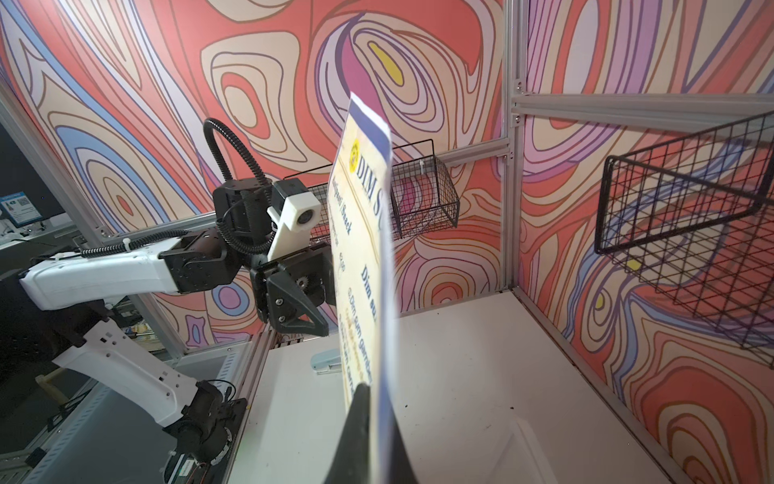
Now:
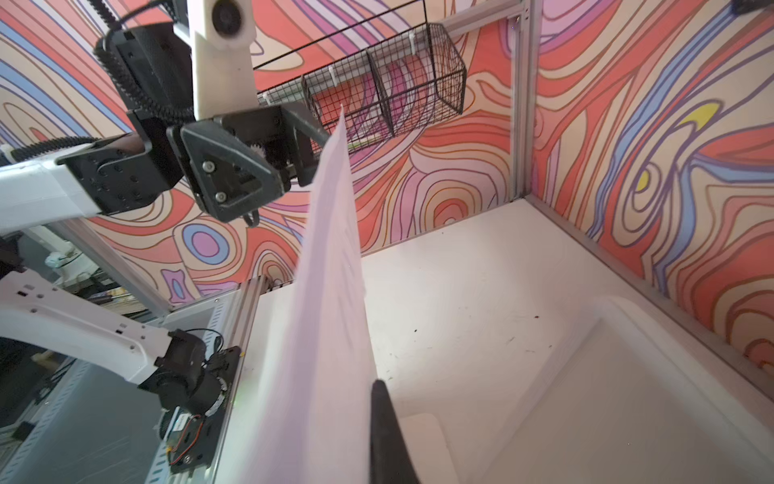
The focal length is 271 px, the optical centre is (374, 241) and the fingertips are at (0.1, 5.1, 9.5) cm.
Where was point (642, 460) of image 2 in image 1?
out of view
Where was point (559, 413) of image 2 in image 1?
out of view
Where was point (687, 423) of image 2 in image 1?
out of view
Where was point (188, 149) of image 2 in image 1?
[268, 289]
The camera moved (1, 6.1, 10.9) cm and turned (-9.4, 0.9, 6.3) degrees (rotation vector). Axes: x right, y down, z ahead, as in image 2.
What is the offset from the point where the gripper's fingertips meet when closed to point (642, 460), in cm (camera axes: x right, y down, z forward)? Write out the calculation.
Match in image 1: out of view, so can't triangulate
Estimated depth: about 11.9 cm
Right of the camera: about 11.8 cm
Down from the camera: about 9.0 cm
Offset = (right, down, depth) - fingertips = (11.8, 9.0, 11.9) - (0.1, 5.1, 9.5) = (11.7, 3.9, 2.4) cm
Between the fingers? no
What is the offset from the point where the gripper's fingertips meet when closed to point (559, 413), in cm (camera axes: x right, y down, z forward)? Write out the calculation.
Match in image 1: out of view, so can't triangulate
Estimated depth: about 16.7 cm
Right of the camera: about 11.5 cm
Down from the camera: about 9.9 cm
Offset = (right, down, depth) - fingertips = (11.5, 9.9, 16.7) - (0.1, 5.1, 9.5) = (11.4, 4.8, 7.2) cm
Between the fingers? no
